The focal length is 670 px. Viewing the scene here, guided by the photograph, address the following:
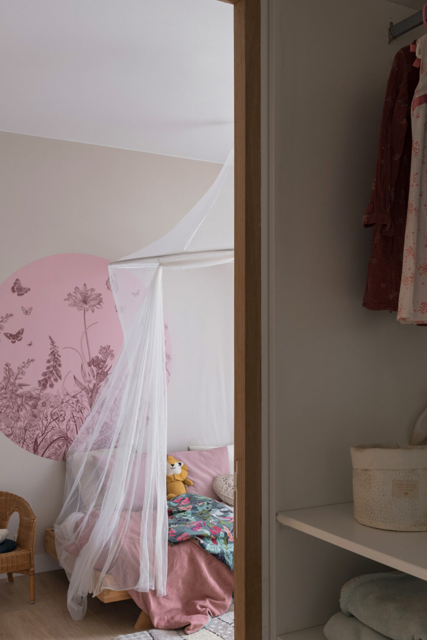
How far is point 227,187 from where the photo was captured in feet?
11.0

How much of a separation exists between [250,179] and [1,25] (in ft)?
6.39

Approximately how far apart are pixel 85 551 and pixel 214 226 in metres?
1.81

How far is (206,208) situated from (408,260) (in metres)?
2.12

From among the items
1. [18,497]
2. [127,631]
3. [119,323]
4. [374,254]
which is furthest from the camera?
[119,323]

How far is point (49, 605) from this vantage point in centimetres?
359

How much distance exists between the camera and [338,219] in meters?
1.58

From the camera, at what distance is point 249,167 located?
148 cm

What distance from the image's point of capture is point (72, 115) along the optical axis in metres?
3.94

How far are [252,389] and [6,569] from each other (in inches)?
107

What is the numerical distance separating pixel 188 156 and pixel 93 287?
1.20 m

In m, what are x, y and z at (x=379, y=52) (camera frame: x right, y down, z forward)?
(0.40, -0.63, 1.67)

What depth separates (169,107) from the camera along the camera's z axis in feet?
12.7

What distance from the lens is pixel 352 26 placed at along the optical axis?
1627mm

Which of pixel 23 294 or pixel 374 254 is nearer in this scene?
pixel 374 254

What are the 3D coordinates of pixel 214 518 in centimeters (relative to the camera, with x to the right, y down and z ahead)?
(1, 111, 364)

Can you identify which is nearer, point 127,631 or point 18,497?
point 127,631

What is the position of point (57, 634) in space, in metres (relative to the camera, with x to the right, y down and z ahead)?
(-0.78, 1.59, 3.21)

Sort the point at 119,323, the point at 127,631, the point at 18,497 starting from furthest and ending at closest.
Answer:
the point at 119,323
the point at 18,497
the point at 127,631

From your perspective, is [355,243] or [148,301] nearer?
[355,243]

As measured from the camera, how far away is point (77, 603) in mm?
3383

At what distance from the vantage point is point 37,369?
4.22 metres

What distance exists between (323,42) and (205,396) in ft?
10.3
